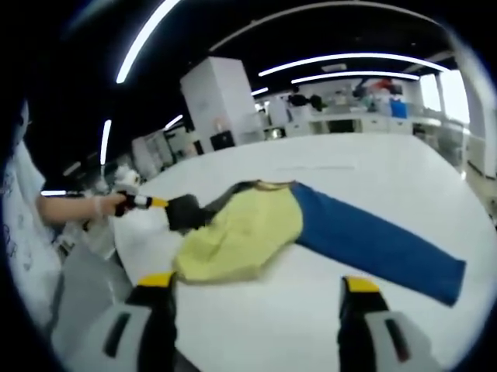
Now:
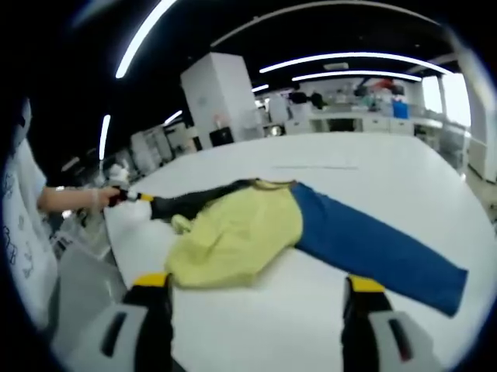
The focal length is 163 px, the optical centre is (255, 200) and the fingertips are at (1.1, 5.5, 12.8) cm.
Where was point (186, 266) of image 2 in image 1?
[192, 263]
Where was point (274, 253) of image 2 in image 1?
[276, 249]
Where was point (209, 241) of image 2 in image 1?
[214, 239]
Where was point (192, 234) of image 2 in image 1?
[198, 233]
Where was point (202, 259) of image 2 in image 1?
[207, 256]
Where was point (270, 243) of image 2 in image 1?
[272, 240]
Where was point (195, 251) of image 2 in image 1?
[201, 249]
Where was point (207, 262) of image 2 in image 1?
[212, 259]
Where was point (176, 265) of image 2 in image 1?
[182, 262]
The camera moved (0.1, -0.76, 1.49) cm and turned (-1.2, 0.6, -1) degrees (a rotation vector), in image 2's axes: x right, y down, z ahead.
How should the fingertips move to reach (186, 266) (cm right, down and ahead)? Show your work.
In image 1: (192, 263)
Lens distortion: too large to triangulate
Estimated depth ≈ 25.0 cm
Right of the camera ≈ -12.0 cm
Down from the camera ≈ 11.7 cm
From the fingertips = (right, down, depth) - fingertips = (-12.0, 11.7, 25.0) - (1.1, 5.5, 12.8) = (-13.1, 6.2, 12.2) cm
If I closed now, would that point be between the fingertips? no
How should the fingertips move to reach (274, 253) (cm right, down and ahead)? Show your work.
In image 1: (276, 249)
Lens distortion: small
Corrected for the turn = (276, 249) rotated by (1.2, -0.6, 1) degrees = (273, 246)
Shift in y = 246 - 253 = -7 px, too small to triangulate
Estimated depth ≈ 22.6 cm
Right of the camera ≈ 2.7 cm
Down from the camera ≈ 7.8 cm
From the fingertips = (right, down, depth) - fingertips = (2.7, 7.8, 22.6) - (1.1, 5.5, 12.8) = (1.6, 2.3, 9.8) cm
If I closed now, would that point be between the fingertips? no
